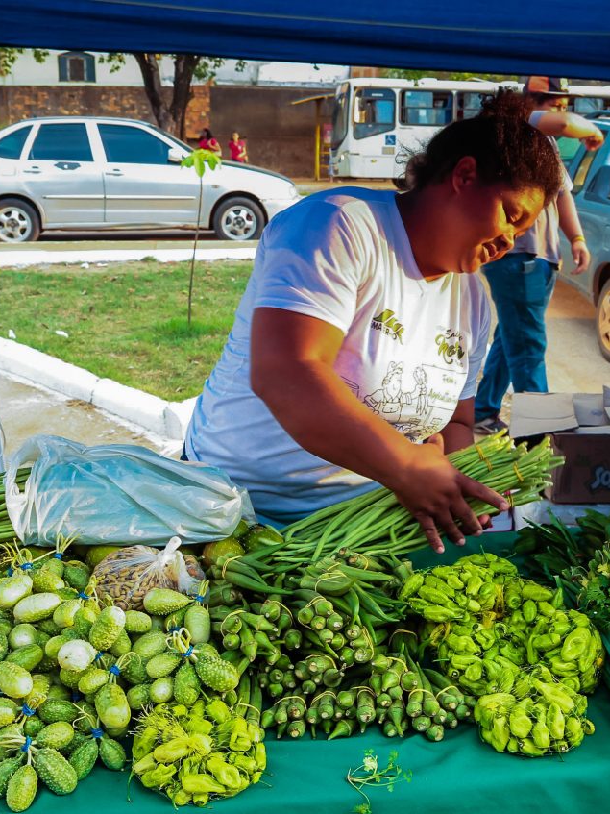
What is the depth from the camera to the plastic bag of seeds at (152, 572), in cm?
169.6
